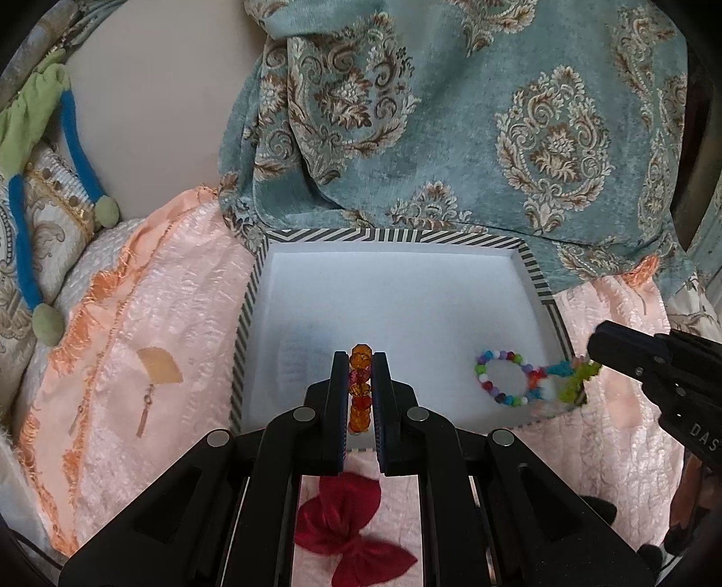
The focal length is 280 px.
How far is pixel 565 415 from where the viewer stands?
217 mm

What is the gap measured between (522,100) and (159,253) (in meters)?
0.54

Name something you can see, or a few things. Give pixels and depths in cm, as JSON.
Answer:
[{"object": "peach textured bedspread", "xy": [181, 316], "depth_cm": 27.5}]

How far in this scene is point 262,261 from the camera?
29.2cm

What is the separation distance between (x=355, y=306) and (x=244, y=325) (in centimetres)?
11.4

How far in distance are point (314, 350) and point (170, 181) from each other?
0.43 metres

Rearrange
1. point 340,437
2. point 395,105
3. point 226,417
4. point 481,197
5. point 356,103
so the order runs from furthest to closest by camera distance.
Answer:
point 481,197 → point 356,103 → point 395,105 → point 226,417 → point 340,437

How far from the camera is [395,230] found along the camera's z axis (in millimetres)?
310

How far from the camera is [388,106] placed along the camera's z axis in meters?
0.27

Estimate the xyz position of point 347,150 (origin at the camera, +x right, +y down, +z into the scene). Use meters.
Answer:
(-0.013, -0.190, 0.330)

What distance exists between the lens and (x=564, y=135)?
0.859 ft

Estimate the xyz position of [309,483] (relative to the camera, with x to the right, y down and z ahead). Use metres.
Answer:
(-0.038, 0.151, 0.185)

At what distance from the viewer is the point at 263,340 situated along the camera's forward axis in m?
0.26

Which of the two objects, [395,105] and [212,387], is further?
[395,105]

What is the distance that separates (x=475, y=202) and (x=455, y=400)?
0.25 m

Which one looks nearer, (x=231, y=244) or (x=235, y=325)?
(x=235, y=325)

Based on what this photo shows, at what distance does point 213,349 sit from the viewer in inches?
10.19

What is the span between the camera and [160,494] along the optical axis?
0.135 feet
